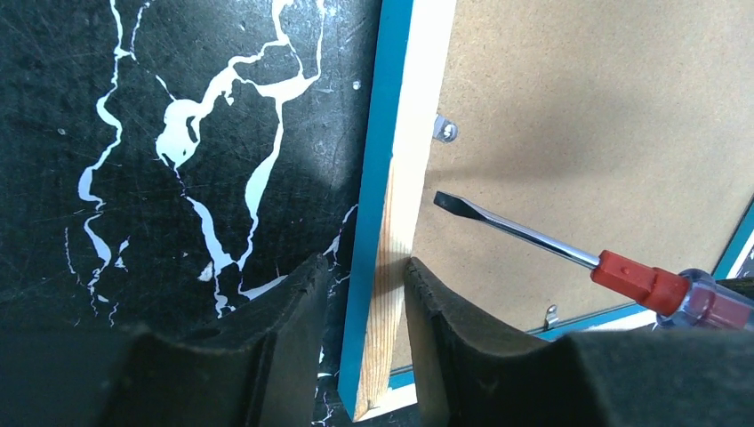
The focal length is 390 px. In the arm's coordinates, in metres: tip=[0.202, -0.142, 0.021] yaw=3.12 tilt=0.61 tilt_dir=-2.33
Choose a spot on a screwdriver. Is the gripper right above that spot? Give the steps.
Screwdriver: at (692, 302)
Where the gripper would land: (364, 262)
Error right in the picture ≈ 0.067 m
Error up in the picture ≈ 0.013 m (measured in the arm's xy plane; from this camera angle, the point appears below the landing spot)
Picture right, in the arm's axes = (cos(yaw), sin(yaw)) = (cos(3.12), sin(3.12)) = (-1.000, 0.022)
Picture up, in the arm's axes = (-sin(yaw), cos(yaw)) = (-0.022, -1.000)
Move = error right × picture right + error up × picture up = 0.067 × (-1.000, 0.022) + 0.013 × (-0.022, -1.000) = (-0.067, -0.012) m
Target = tip + move = (0.202, -0.142) + (-0.067, -0.012) = (0.135, -0.154) m
Distance to move = √((-0.067)² + (-0.012)²) = 0.068 m
Lined up (within 0.02 m)? 0.068 ≥ 0.02, so no
